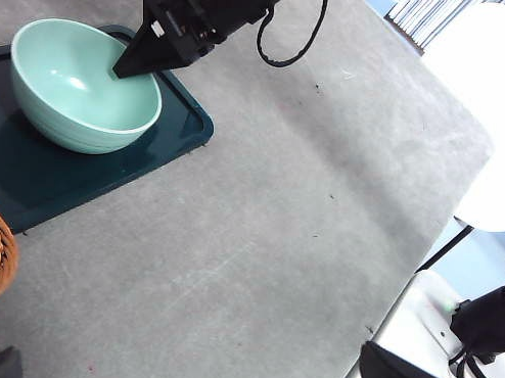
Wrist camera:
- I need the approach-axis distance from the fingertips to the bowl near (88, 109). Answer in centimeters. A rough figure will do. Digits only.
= 33
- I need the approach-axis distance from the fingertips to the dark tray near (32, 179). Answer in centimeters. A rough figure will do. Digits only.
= 25
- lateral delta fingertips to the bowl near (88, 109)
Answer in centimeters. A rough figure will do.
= left by 10
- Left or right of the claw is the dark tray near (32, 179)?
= left
